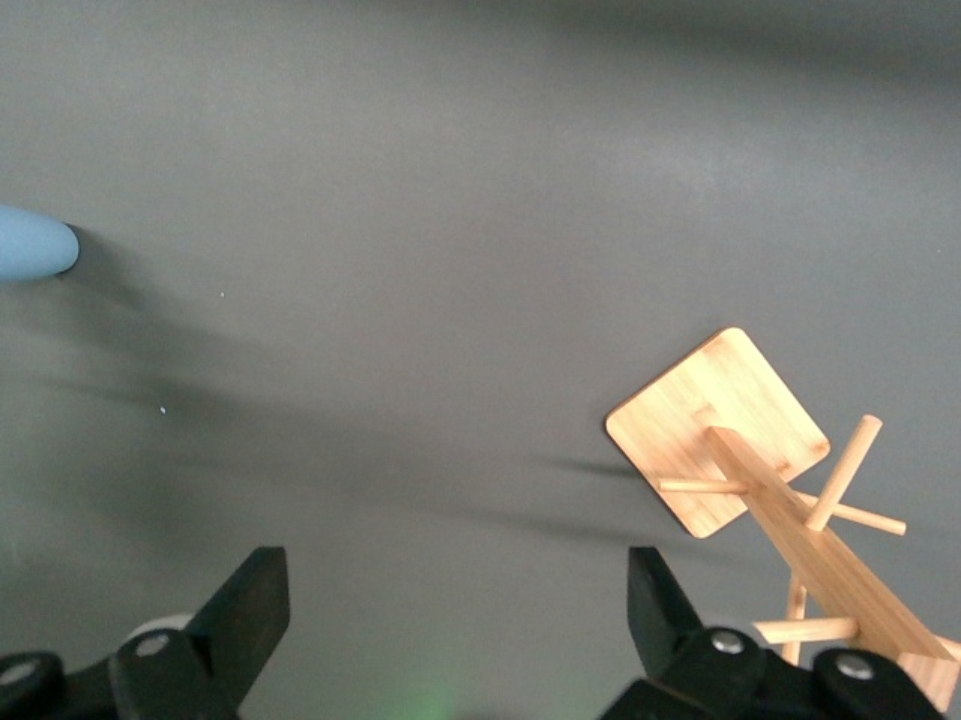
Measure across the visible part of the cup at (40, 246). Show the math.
Actual size ≈ 6.3 cm
Opposite edges: (40, 215), (40, 278)
Size in the image = 278 − 215 = 63 px
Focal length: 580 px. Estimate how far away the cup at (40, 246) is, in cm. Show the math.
Distance = focal length × actual size / size in the image = 580 × 6.3 / 63 = 58.0 cm
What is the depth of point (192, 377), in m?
0.63
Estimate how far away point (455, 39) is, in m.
0.55
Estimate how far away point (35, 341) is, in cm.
64.6
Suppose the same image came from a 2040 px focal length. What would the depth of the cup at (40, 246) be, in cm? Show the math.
Distance = focal length × actual size / size in the image = 2040 × 6.3 / 63 = 204.0 cm
